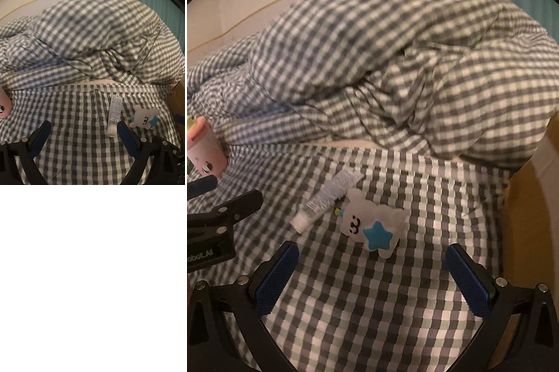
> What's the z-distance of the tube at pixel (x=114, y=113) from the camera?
Its depth is about 8 in.
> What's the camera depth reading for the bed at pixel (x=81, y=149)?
Maybe 5 in.
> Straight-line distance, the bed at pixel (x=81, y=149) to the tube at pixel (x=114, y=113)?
Best guess: 4 in.
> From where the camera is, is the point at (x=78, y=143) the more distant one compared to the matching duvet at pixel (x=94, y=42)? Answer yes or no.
No
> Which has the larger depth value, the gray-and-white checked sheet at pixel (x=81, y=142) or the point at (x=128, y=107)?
The point at (x=128, y=107) is deeper.
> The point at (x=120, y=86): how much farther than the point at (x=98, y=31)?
About 3 in further away.
